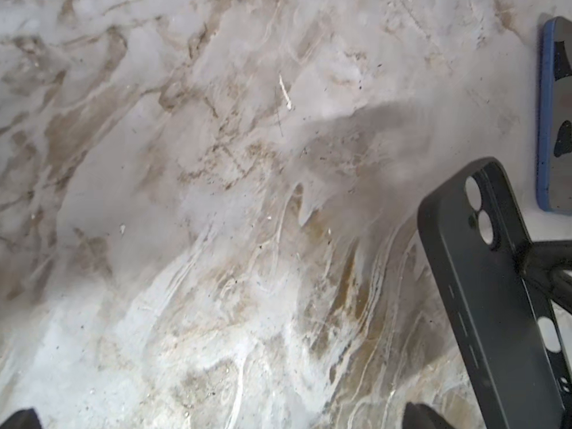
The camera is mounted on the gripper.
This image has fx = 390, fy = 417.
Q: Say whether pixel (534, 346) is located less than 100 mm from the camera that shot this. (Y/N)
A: N
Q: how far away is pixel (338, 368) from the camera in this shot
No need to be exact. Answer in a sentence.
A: Along the camera's viewing axis, pixel (338, 368) is 230 mm out.
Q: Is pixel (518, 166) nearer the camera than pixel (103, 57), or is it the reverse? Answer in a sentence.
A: In this photo, of pixel (518, 166) and pixel (103, 57), the one closer to the camera is pixel (103, 57).
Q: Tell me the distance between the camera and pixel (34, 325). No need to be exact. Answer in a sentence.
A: Looking through the camera, pixel (34, 325) is about 143 mm away.
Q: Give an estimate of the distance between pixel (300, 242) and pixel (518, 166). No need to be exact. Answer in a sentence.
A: From pixel (300, 242) to pixel (518, 166) it is 210 mm.
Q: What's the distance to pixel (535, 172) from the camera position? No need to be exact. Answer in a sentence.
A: Pixel (535, 172) has a depth from the camera of 345 mm.
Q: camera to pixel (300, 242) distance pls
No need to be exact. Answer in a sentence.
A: Pixel (300, 242) sits 217 mm from the camera.
